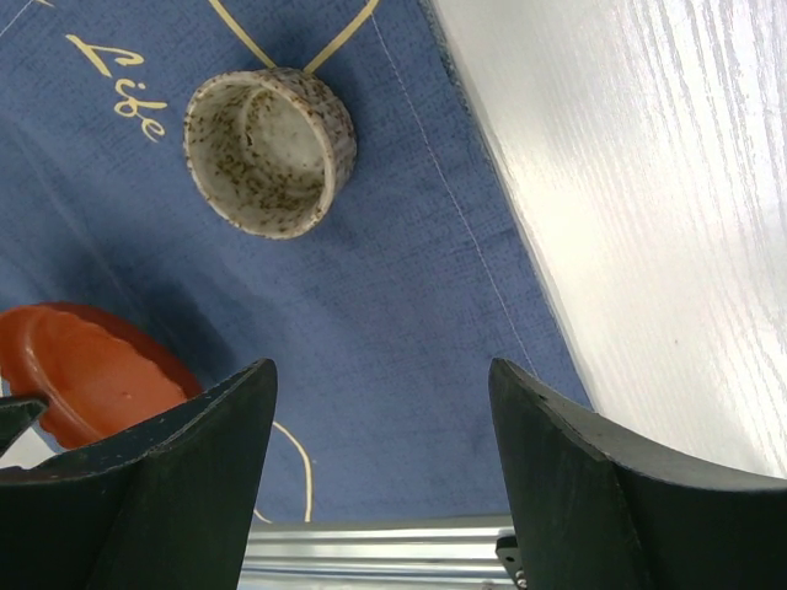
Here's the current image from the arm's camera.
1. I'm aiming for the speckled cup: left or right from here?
Left.
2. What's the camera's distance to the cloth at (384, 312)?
0.276 meters.
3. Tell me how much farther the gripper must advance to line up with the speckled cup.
0.130 meters.
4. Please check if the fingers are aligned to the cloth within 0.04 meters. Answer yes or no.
No.
